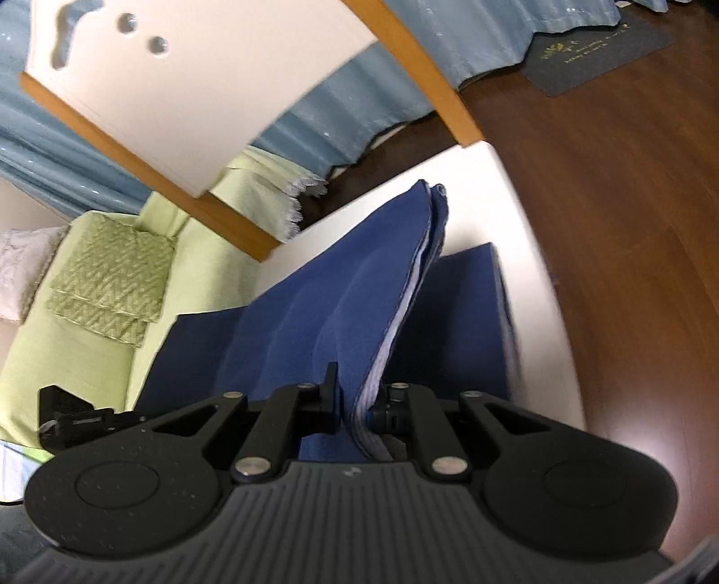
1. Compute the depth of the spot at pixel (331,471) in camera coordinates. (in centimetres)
5.7 cm
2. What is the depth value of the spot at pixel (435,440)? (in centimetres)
6.7 cm
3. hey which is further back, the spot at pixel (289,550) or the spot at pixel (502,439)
the spot at pixel (502,439)
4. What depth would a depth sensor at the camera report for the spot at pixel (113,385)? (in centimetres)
78.7 cm
